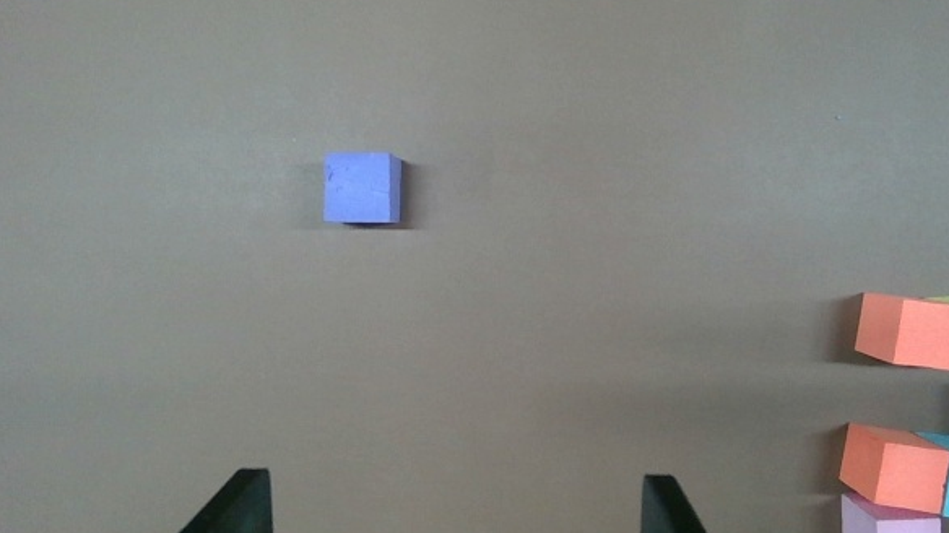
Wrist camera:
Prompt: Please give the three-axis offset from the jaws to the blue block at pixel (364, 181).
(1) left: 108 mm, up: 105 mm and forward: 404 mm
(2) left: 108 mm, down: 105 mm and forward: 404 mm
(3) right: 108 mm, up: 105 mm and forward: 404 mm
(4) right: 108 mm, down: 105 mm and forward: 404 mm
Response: 1

